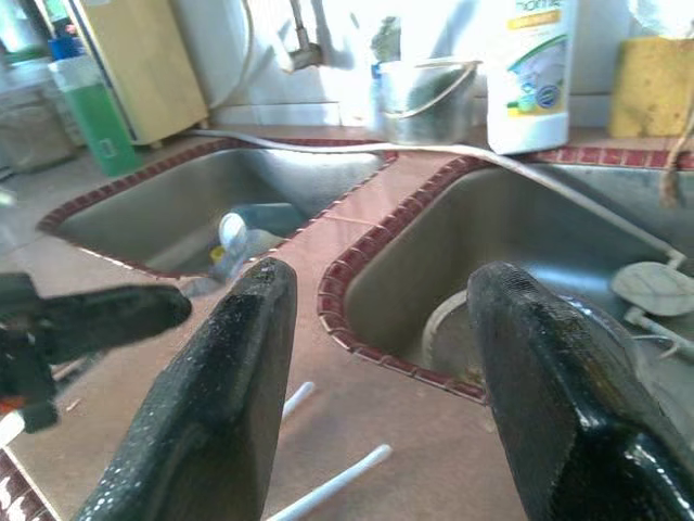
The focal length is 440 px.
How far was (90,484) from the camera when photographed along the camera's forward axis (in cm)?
20.8

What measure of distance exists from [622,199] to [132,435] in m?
0.479

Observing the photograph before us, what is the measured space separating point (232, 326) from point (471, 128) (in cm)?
47.6

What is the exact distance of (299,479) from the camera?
19.0 cm

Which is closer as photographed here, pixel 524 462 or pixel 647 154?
pixel 524 462

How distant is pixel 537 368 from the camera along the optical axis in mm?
66

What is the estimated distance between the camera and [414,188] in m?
0.435

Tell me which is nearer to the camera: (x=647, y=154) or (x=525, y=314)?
(x=525, y=314)

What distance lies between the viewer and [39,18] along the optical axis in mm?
736

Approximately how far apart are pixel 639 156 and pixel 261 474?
1.527ft

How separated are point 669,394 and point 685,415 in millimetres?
19

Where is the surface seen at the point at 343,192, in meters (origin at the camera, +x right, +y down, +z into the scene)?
(-0.006, -0.093, 0.642)

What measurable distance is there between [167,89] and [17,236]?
14.15 inches

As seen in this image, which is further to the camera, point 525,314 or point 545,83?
point 545,83

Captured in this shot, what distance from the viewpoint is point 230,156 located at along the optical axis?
0.750 meters

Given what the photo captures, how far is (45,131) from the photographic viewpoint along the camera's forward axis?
31.88 inches

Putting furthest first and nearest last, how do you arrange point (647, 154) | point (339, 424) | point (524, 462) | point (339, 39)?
point (339, 39) → point (647, 154) → point (339, 424) → point (524, 462)

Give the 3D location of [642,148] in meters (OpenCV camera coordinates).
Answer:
(0.284, -0.104, 0.416)

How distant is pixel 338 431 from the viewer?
207 millimetres

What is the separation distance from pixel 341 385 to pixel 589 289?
0.364m

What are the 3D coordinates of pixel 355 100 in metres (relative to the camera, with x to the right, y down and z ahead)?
(0.012, -0.236, 0.661)

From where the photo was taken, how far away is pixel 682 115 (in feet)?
1.341

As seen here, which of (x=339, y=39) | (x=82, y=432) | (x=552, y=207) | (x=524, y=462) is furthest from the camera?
(x=339, y=39)
